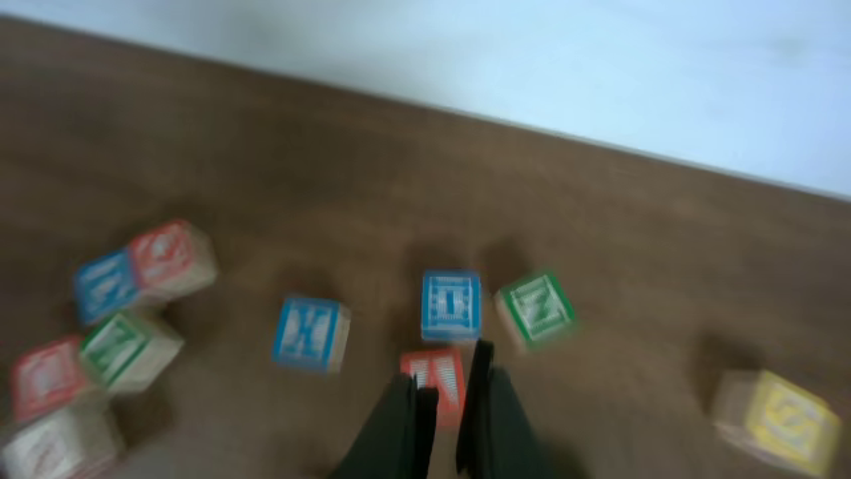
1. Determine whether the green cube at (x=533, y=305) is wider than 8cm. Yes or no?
No.
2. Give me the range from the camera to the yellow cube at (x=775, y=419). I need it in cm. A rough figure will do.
The camera is separated from the yellow cube at (x=775, y=419) by 20cm.
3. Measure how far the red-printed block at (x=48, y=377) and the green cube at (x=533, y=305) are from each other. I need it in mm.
As the crow flies, the red-printed block at (x=48, y=377) to the green cube at (x=533, y=305) is 256mm.
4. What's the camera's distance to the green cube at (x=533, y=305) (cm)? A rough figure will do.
The green cube at (x=533, y=305) appears at a camera distance of 22cm.
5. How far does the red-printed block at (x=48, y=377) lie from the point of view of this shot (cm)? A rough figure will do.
From where the picture was taken, the red-printed block at (x=48, y=377) is about 22cm away.
